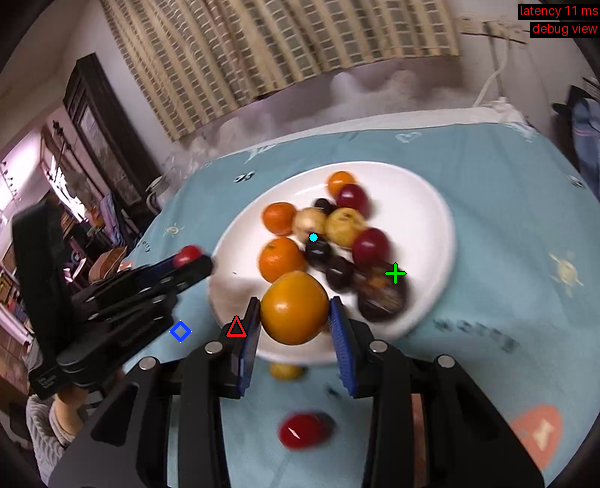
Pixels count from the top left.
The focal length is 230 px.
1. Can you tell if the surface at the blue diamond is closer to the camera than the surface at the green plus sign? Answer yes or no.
No
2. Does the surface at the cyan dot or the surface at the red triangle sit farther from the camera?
The surface at the cyan dot
